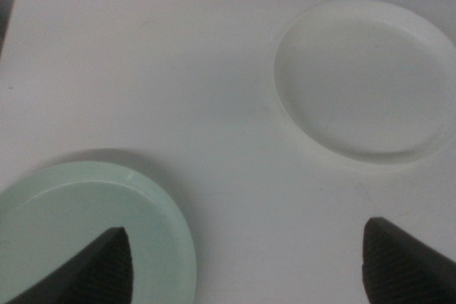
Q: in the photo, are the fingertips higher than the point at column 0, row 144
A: no
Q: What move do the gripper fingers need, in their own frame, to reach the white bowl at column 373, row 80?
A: right: 13.2 centimeters, up: 0.2 centimeters, forward: 28.2 centimeters
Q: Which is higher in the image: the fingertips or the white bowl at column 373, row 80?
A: the white bowl at column 373, row 80
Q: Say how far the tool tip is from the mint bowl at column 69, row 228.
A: 24.5 centimeters
